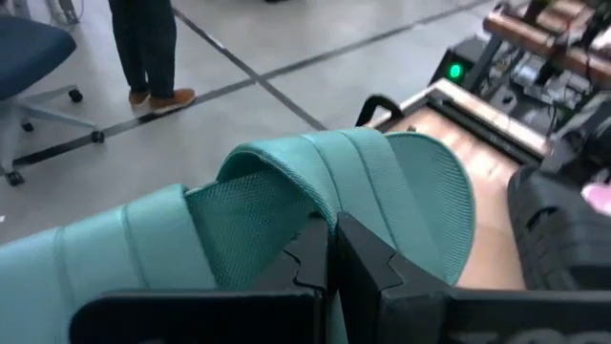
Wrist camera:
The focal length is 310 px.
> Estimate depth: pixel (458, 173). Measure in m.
Around 0.149m.
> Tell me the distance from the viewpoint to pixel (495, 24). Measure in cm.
The depth is 148.0cm.
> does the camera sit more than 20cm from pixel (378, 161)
No.
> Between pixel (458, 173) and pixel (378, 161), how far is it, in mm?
My estimate is 45mm.
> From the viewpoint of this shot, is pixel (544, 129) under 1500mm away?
No.
